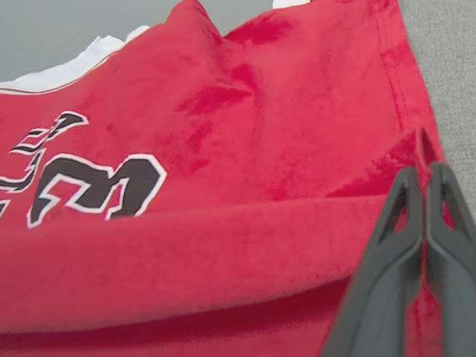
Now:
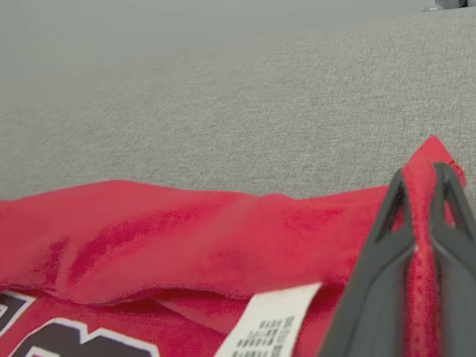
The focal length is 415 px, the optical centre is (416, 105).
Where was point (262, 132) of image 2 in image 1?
hidden
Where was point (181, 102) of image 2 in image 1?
hidden
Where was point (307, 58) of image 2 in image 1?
hidden
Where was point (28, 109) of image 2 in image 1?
out of view
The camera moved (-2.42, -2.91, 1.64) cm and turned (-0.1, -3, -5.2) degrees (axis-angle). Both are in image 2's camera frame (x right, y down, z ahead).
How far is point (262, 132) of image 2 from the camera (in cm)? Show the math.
Same point in image 1: hidden, so can't triangulate
Depth ≈ 23.9 cm
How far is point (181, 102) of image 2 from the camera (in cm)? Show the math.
Same point in image 1: hidden, so can't triangulate
Depth ≈ 28.6 cm
